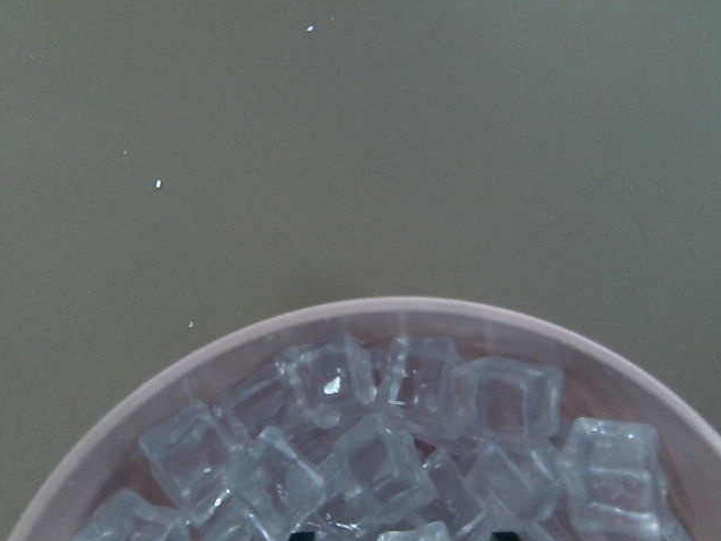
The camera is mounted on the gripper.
**Say the depth of point column 659, row 384.**
about 22.3 cm

**How far off is the ice at column 375, row 451 from whoever took this picture?**
about 15.3 cm

**I need to know if point column 650, row 216 is closer than 50 cm to the camera. (yes/no)**
yes

**At what distance from the camera does point column 581, row 360 appear?**
about 21.9 cm

**what is distance between point column 447, row 267 and the ice at column 375, row 451**
about 9.6 cm

